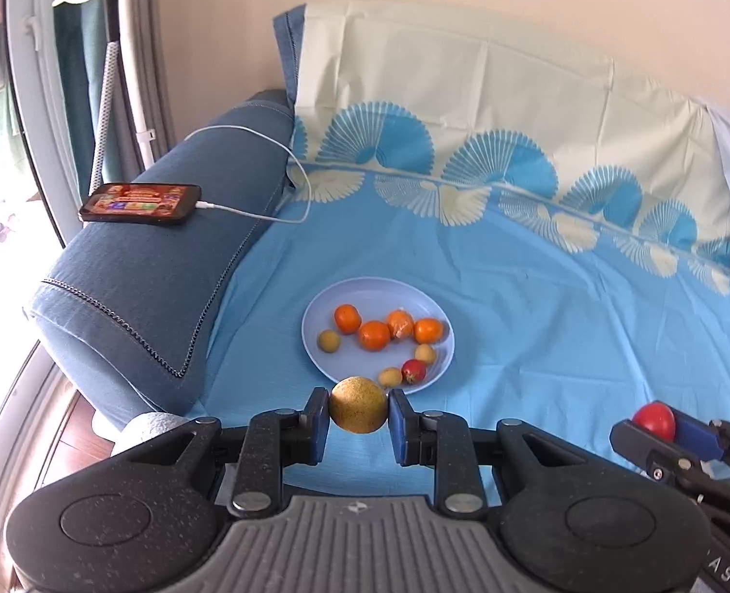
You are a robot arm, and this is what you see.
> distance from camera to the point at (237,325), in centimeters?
It's about 48.1 centimeters away.
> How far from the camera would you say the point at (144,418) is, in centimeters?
Its depth is about 30.6 centimeters.
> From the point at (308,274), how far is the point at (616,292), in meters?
It comes to 0.606 meters.
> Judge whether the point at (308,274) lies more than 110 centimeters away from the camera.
no
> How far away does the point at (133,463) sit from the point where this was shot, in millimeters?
I'd estimate 60 millimeters.
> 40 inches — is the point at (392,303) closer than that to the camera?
yes
